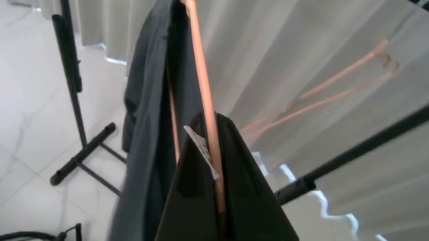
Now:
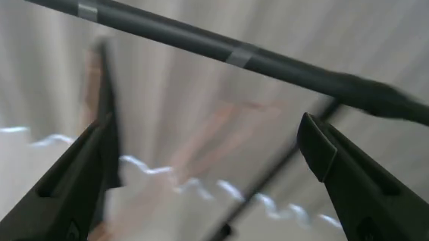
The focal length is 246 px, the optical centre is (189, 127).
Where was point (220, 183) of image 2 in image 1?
[282, 165]
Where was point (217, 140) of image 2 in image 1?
[298, 121]
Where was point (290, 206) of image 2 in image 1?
[348, 215]
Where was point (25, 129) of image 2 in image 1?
[125, 63]
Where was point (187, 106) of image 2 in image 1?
[281, 79]
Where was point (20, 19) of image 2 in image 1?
out of view
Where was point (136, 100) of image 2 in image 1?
[233, 61]
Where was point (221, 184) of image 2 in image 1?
[282, 168]
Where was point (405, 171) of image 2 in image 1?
out of view
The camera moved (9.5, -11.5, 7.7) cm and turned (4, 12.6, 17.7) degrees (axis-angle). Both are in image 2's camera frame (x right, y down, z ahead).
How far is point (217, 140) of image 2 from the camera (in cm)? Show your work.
Same point in image 1: (298, 121)
Lens distortion: small
With the camera's turn undone = (298, 121) rotated by (-4, -12.6, -17.7) degrees = (235, 115)
Parallax in y = 115 − 140 = -25 px
Pixels from centre = 115 − 127 = -12 px
Depth = (focal length × move down − pixels from centre × move ahead) ÷ parallax = (246 × (-11.5) − (-12) × 7.7) ÷ (-25) = (-2829 − (-92.4)) ÷ (-25) = -2736.6 ÷ (-25) = 109.5 cm
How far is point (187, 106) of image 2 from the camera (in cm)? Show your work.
Same point in image 1: (281, 79)
Lens distortion: small
With the camera's turn undone = (281, 79) rotated by (-4, -12.6, -17.7) degrees = (208, 82)
Parallax in y = 82 − 106 = -24 px
Pixels from centre = 82 − 127 = -45 px
Depth = (focal length × move down − pixels from centre × move ahead) ÷ parallax = (246 × (-11.5) − (-45) × 7.7) ÷ (-24) = (-2829 − (-346.5)) ÷ (-24) = -2482.5 ÷ (-24) = 103.4 cm
